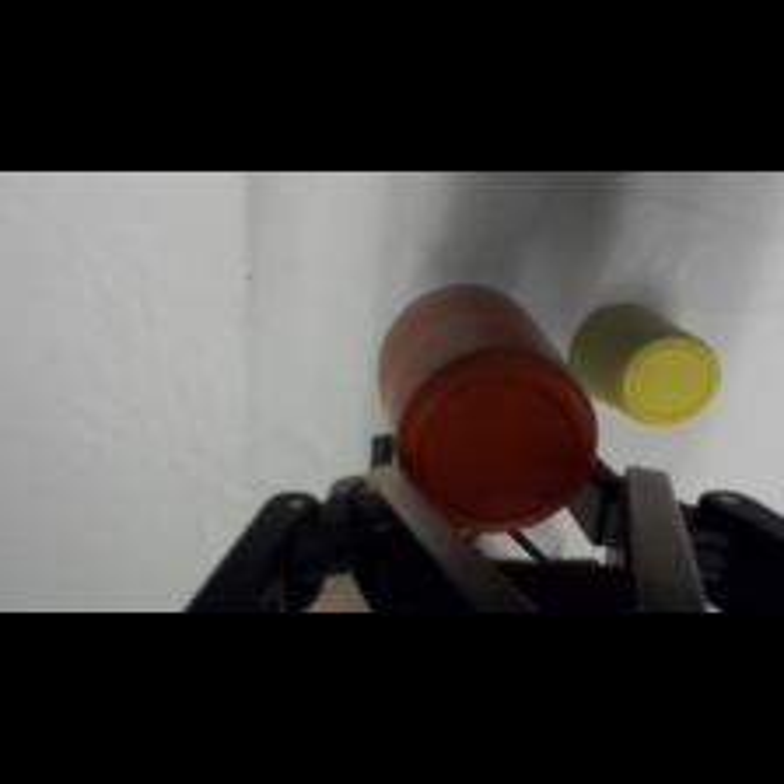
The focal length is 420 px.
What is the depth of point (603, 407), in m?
0.342
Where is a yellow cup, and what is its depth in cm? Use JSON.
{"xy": [645, 362], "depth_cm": 25.2}
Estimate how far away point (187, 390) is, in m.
0.382
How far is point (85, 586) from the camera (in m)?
0.461
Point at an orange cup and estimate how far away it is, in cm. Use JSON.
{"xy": [484, 425], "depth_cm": 12.0}
